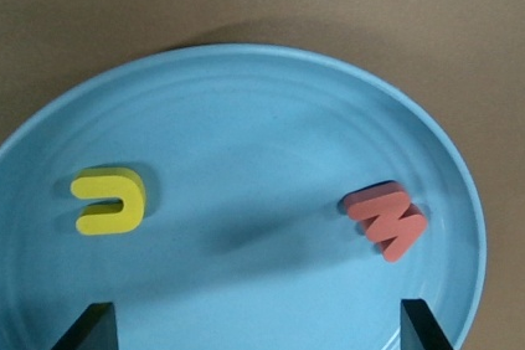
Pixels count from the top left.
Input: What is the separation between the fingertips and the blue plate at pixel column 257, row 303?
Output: 43 millimetres
